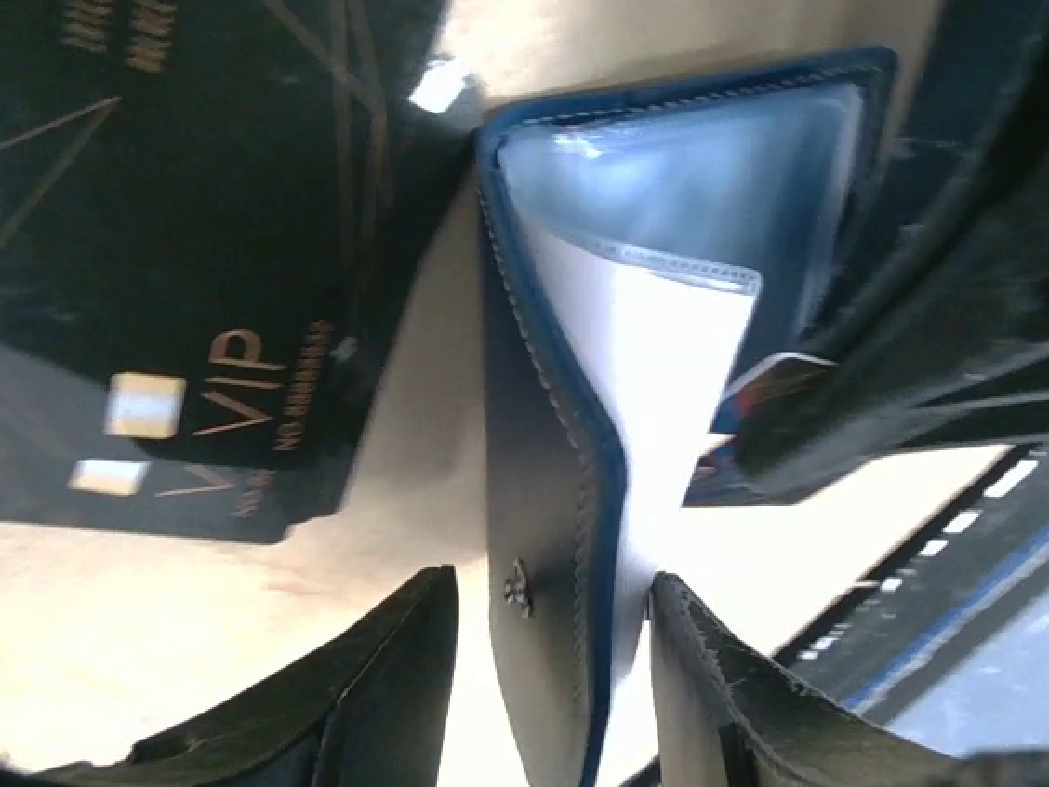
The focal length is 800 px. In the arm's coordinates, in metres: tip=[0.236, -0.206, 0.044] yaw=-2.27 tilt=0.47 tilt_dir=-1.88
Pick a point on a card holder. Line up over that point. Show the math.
Card holder: pixel (670, 190)
Where the gripper would land: (550, 585)
Error right in the picture ≈ 0.034 m
Error up in the picture ≈ 0.061 m
Picture right, in the arm's axes = (cos(yaw), sin(yaw)) = (cos(-2.27), sin(-2.27)) = (-0.644, -0.765)
Picture up, in the arm's axes = (-sin(yaw), cos(yaw)) = (0.765, -0.644)
Move = error right * picture right + error up * picture up = 0.034 * (-0.644, -0.765) + 0.061 * (0.765, -0.644) = (0.025, -0.065) m
Goal = tip + move = (0.236, -0.206) + (0.025, -0.065) = (0.261, -0.271) m
Length of the move = sqrt(0.025^2 + (-0.065)^2) = 0.070 m
Lined up to begin with (within 0.02 m)? 0.070 >= 0.02, so no
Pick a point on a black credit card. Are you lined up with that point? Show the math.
Black credit card: pixel (194, 159)
Where the gripper would land: (550, 585)
Error right in the picture ≈ -0.039 m
Error up in the picture ≈ 0.077 m
Picture right, in the arm's axes = (cos(yaw), sin(yaw)) = (cos(-2.27), sin(-2.27)) = (-0.644, -0.765)
Picture up, in the arm's axes = (-sin(yaw), cos(yaw)) = (0.765, -0.644)
Move = error right * picture right + error up * picture up = -0.039 * (-0.644, -0.765) + 0.077 * (0.765, -0.644) = (0.084, -0.020) m
Goal = tip + move = (0.236, -0.206) + (0.084, -0.020) = (0.320, -0.226) m
Length of the move = sqrt(0.084^2 + (-0.020)^2) = 0.086 m
Lined up (within 0.02 m)? 0.086 >= 0.02, so no
